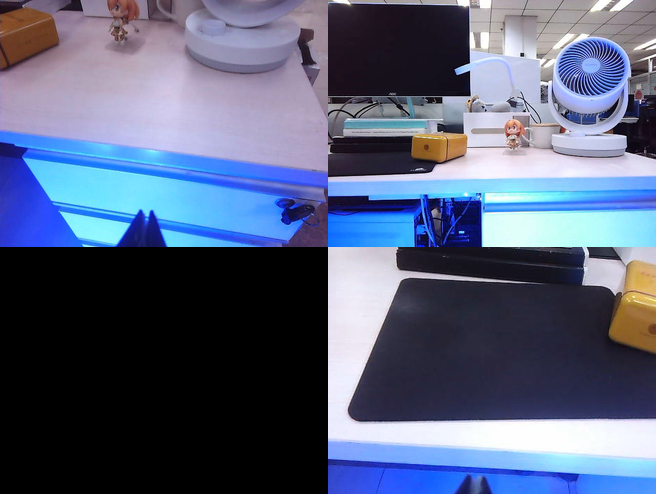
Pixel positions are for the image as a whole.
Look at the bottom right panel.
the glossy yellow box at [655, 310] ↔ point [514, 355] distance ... 15 centimetres
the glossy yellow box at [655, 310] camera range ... 32 centimetres
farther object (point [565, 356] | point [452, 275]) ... point [452, 275]
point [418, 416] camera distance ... 27 centimetres
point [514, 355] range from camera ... 34 centimetres
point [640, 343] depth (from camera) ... 35 centimetres
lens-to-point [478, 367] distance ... 32 centimetres
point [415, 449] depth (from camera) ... 25 centimetres
